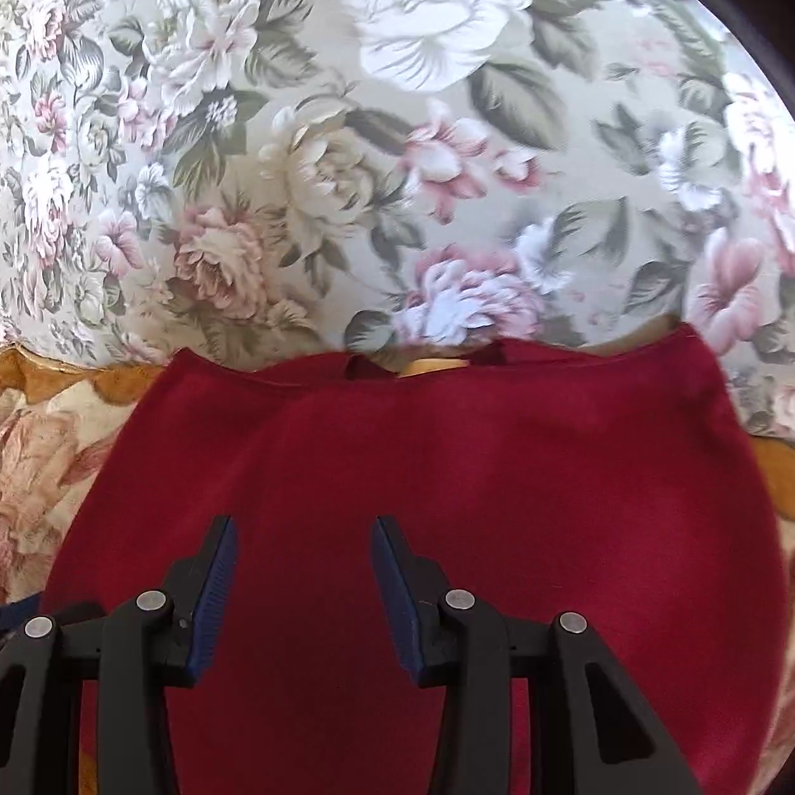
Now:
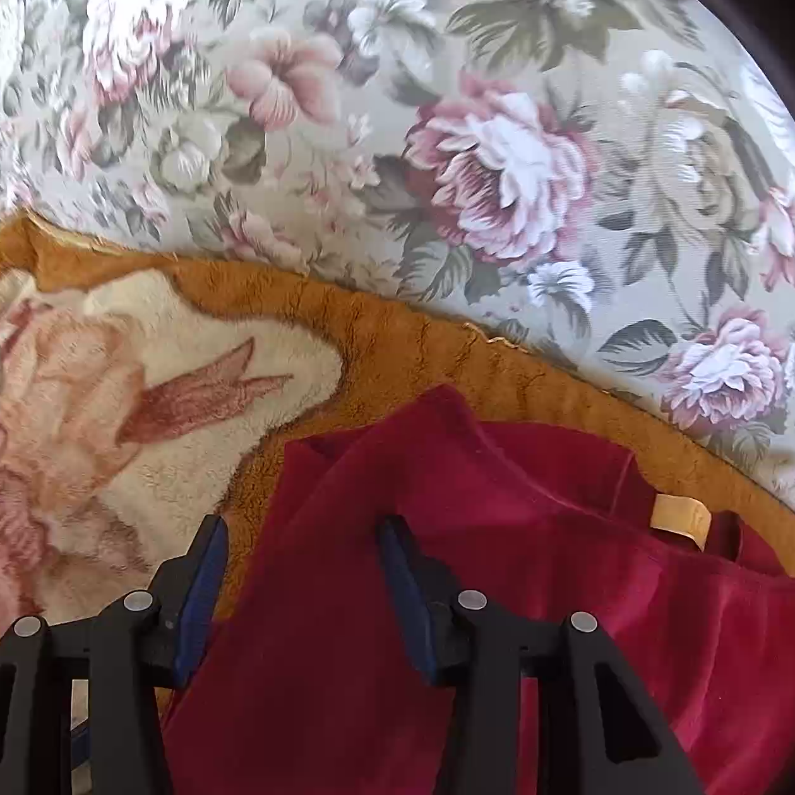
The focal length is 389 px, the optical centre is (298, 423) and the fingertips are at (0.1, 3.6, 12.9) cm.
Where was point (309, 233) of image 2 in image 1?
[159, 338]
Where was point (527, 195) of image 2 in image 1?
[236, 271]
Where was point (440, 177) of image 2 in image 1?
[195, 282]
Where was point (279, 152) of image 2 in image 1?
[128, 291]
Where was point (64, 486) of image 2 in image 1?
[29, 516]
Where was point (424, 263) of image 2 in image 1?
[217, 338]
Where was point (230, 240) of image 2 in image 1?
[128, 353]
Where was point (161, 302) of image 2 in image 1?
[88, 399]
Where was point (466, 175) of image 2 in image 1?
[206, 274]
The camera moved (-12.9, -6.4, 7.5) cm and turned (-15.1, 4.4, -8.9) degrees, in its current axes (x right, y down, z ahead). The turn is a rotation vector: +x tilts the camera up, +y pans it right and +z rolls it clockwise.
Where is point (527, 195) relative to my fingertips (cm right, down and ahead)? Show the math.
In image 1: (236, 271)
Lens distortion: too large to triangulate
Estimated depth ≈ 11.9 cm
Right of the camera ≈ 9.5 cm
Down from the camera ≈ -9.4 cm
From the fingertips = (right, down, depth) - fingertips = (9.5, -9.4, 11.9) - (0.1, 3.6, 12.9) = (9.4, -13.0, -1.0) cm
If I closed now, would that point be between the fingertips? no
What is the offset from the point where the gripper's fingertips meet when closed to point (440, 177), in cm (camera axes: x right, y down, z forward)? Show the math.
In image 1: (195, 282)
Lens distortion: too large to triangulate
Estimated depth ≈ 13.6 cm
Right of the camera ≈ 6.2 cm
Down from the camera ≈ -10.7 cm
From the fingertips = (right, down, depth) - fingertips = (6.2, -10.7, 13.6) - (0.1, 3.6, 12.9) = (6.1, -14.3, 0.7) cm
If I closed now, would that point be between the fingertips? no
